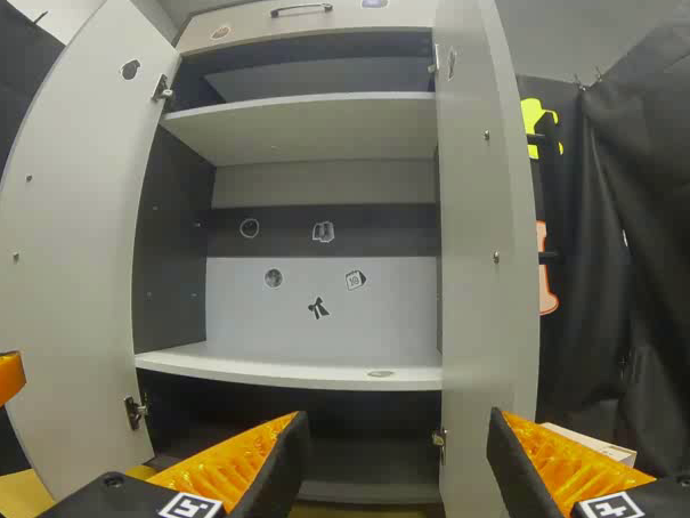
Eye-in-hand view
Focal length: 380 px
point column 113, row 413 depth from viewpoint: 0.39 metres
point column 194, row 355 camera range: 0.56 metres
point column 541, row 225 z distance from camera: 0.95 metres
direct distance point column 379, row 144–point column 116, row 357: 0.61 metres
